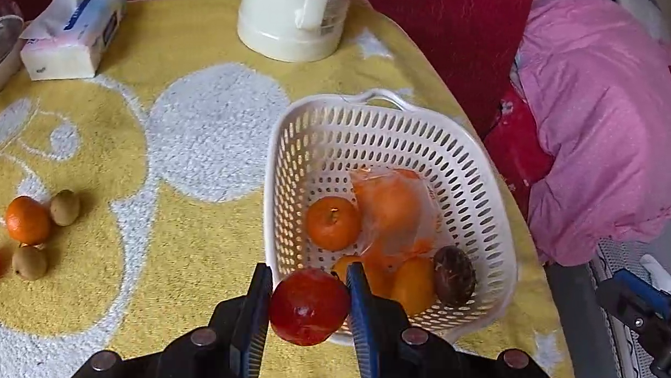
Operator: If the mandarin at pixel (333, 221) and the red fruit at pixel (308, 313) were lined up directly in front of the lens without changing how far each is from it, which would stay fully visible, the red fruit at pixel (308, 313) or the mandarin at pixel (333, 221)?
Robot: the red fruit
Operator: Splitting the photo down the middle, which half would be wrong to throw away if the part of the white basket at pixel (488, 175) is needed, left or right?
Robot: right
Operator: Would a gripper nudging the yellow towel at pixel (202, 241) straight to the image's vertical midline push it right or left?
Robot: right
